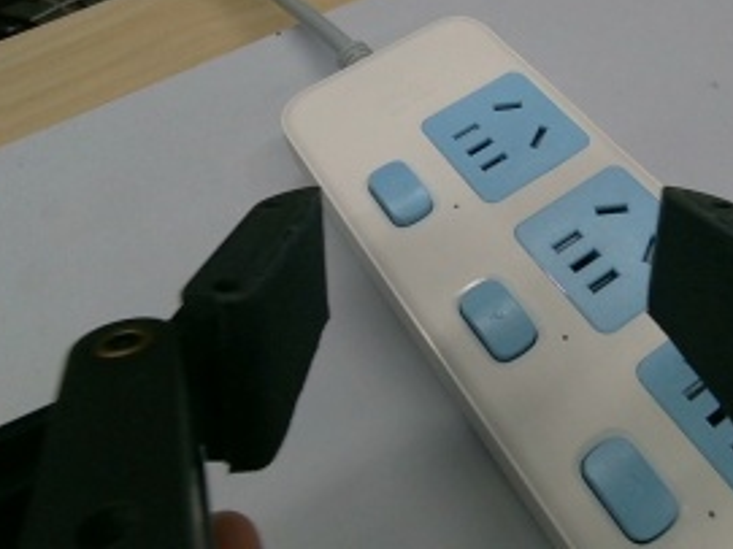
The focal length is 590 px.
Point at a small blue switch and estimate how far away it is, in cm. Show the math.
Pixel: (398, 190)
Edge pixels: (381, 207), (418, 180)
Size in the image = √((418 − 381)² + (207 − 180)²) = 46 px
True size ≈ 1.2 cm
Depth = focal length × true size / size in the image = 590 × 1.2 / 46 = 15.4 cm
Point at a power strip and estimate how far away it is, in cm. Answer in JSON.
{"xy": [493, 204], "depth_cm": 14.6}
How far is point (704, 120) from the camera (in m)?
0.190
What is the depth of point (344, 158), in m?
0.158
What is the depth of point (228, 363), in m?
0.073
